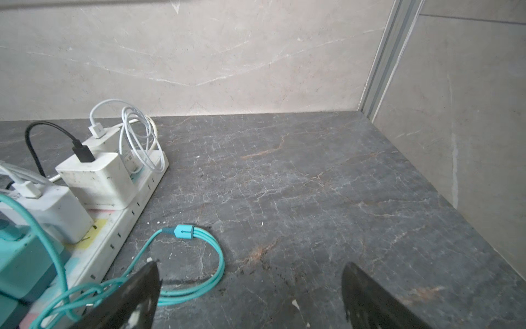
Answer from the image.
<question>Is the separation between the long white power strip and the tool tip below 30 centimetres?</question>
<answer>yep</answer>
